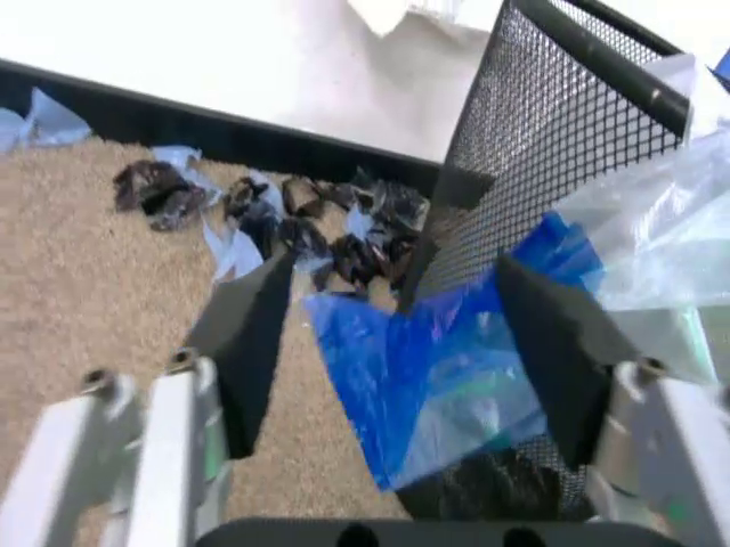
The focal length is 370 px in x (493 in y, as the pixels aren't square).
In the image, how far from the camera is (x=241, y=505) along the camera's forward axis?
0.861 feet

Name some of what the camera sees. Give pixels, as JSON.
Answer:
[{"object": "blue plastic bag", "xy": [422, 366]}]

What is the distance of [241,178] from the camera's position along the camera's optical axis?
1.455ft

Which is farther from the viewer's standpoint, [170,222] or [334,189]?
[334,189]

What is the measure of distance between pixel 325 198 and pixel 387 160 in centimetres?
9.9

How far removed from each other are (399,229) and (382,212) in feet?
0.098

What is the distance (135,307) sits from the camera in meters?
0.321

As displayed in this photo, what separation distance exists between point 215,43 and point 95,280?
8.52 inches

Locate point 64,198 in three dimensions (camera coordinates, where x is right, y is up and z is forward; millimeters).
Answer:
(-293, 56, 357)

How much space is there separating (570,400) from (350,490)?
23.4 cm

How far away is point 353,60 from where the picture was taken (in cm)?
44.2

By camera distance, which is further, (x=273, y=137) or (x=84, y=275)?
(x=273, y=137)

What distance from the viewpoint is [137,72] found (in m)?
0.392

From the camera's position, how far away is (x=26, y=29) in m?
0.351

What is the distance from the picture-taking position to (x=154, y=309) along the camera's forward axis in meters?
0.327

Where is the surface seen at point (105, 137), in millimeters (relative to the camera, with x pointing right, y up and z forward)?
(-290, 115, 411)

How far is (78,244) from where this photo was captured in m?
0.336

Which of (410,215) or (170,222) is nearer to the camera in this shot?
(170,222)
